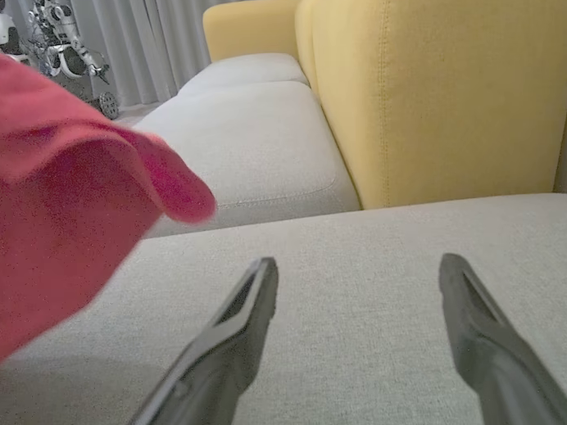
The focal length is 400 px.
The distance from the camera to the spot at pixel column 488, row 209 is 17.3 inches.
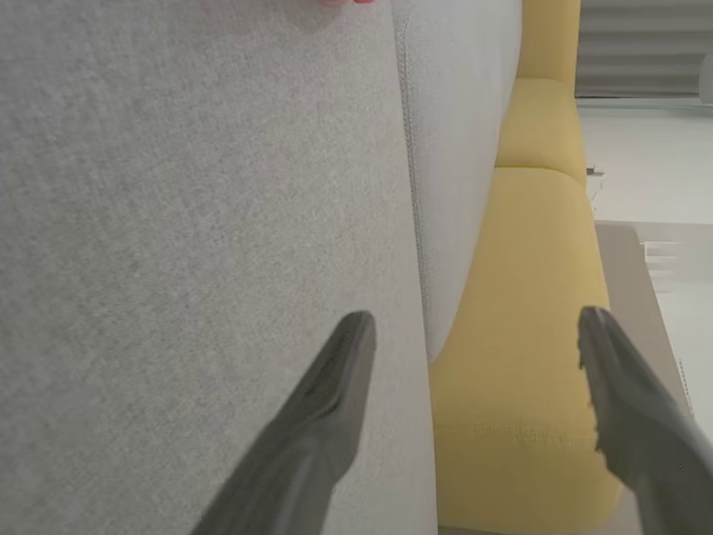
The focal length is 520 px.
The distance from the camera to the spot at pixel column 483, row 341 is 37.1 inches.
